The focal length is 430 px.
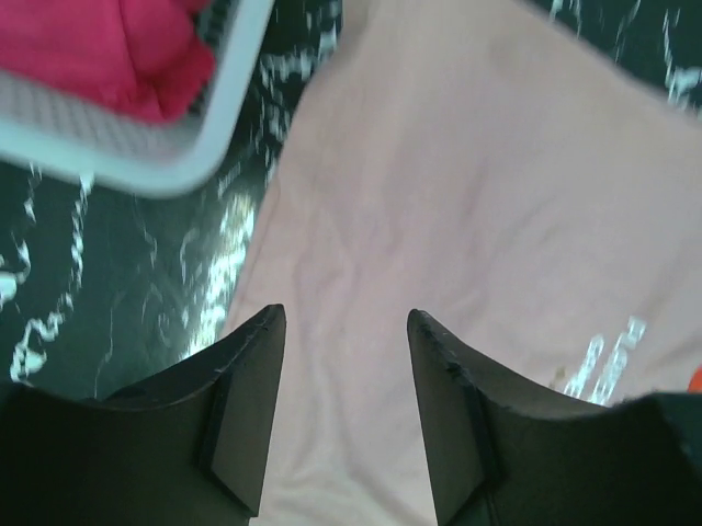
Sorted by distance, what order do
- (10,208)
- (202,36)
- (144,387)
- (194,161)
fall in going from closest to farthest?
(144,387) → (194,161) → (202,36) → (10,208)

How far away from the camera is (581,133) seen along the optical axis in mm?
311

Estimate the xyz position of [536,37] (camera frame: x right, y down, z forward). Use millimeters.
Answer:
(129, -161, 297)

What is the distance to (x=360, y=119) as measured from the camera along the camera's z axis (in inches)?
11.95

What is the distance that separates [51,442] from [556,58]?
0.353 m

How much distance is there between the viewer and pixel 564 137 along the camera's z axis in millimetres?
312

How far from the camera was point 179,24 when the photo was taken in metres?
0.235

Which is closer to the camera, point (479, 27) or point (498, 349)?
point (479, 27)

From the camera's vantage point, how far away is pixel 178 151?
0.221 metres

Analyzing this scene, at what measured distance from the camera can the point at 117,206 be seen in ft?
1.017

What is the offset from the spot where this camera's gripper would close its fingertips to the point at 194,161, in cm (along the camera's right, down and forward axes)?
(-7.4, -7.0, 5.7)

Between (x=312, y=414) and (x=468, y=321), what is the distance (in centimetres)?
14.6

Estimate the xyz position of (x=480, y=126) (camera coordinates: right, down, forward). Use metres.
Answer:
(0.093, -0.102, 0.308)

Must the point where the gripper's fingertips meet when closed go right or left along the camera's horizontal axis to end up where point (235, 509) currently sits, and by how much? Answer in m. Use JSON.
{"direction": "left", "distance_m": 0.023}

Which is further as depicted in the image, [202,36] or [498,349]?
[498,349]

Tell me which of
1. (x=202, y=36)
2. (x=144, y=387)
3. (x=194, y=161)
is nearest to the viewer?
(x=144, y=387)

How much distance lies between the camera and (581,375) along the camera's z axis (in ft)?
1.139

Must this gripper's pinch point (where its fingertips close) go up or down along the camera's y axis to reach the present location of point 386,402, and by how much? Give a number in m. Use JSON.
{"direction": "down", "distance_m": 0.091}

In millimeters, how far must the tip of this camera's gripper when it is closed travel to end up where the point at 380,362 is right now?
199

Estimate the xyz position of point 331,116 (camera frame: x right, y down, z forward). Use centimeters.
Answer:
(-1.5, -10.6, 30.2)

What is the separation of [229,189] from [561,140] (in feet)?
0.805

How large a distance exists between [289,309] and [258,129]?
13.4cm

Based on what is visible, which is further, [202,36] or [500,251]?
[500,251]

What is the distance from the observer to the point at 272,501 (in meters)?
0.356

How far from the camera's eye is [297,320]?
12.99 inches

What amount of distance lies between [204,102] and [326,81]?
0.280ft

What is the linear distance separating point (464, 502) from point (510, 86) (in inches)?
11.65
